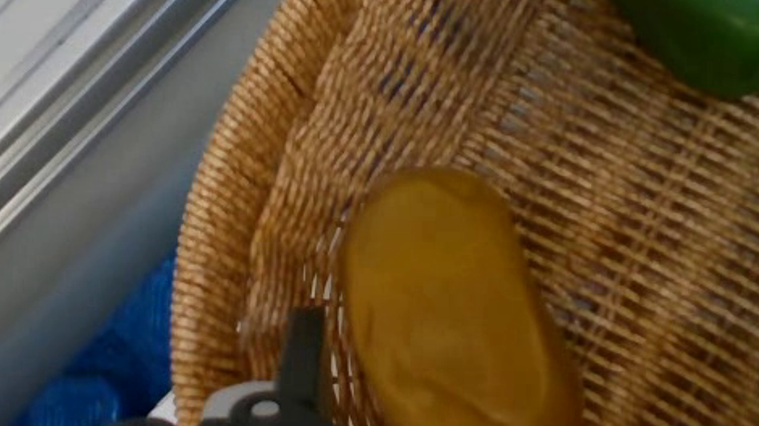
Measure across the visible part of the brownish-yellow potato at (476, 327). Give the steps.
Real size: about 4.8 cm
Opposite edges: (358, 372), (543, 302)
Apparent size = sqrt((543 - 358)^2 + (372 - 302)^2) = 198 px
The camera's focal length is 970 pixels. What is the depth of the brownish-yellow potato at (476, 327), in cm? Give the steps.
Distance from the camera = focal length * real size / apparent size = 970 * 4.8 / 198 = 23.5 cm
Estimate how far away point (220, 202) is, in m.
0.245
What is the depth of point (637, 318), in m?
0.276
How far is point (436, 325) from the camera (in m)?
0.233
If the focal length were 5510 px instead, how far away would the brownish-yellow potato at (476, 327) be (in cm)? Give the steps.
Distance from the camera = focal length * real size / apparent size = 5510 * 4.8 / 198 = 133.6 cm
